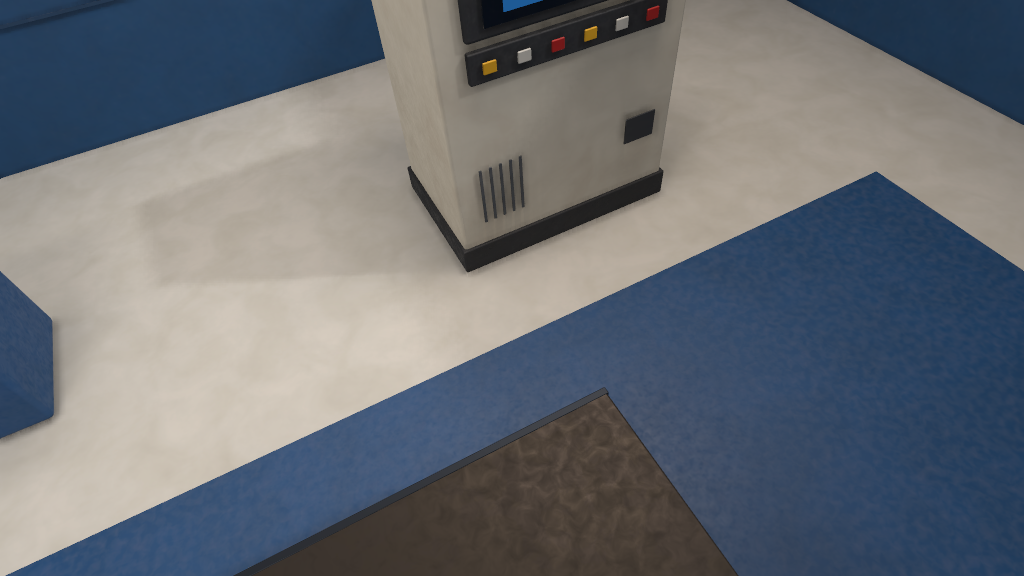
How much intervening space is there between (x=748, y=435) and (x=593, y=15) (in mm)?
2136

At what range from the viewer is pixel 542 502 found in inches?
75.40

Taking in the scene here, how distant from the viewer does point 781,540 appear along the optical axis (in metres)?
2.605

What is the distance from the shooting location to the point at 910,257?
11.699ft

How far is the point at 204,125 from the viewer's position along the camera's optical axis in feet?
16.076

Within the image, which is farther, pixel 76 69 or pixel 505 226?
pixel 76 69

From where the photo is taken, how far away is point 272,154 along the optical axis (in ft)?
15.079

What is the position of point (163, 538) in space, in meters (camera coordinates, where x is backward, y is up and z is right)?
(-2.771, -1.148, -1.597)

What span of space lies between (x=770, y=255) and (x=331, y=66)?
153.26 inches

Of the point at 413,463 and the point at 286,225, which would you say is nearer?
the point at 413,463

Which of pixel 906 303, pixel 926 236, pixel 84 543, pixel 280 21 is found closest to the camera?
pixel 84 543

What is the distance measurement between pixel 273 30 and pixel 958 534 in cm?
538.5

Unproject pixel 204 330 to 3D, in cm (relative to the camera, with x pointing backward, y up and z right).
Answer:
(-354.3, -24.9, -180.1)

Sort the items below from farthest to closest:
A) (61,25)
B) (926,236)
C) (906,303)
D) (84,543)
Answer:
(61,25), (926,236), (906,303), (84,543)

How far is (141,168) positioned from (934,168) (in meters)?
5.663

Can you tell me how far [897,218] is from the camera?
377.3cm

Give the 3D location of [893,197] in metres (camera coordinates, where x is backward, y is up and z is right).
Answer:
(-3.893, 0.582, 2.455)

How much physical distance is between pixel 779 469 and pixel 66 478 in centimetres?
345.4

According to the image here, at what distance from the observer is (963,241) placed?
3620 millimetres

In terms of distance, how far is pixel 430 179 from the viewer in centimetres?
368.1

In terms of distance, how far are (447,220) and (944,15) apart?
399.9cm

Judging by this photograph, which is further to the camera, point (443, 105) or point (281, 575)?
point (443, 105)

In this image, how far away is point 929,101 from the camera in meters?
4.524
